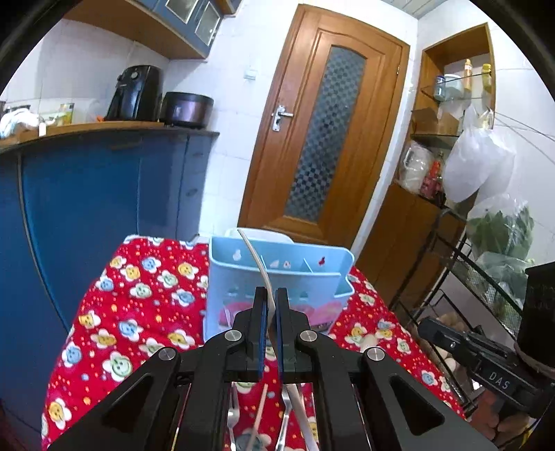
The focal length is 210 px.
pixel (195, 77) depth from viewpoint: 109.4cm.
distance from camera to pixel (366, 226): 146.3cm.
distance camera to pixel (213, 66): 105.9cm.
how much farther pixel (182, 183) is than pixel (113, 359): 88.8cm.
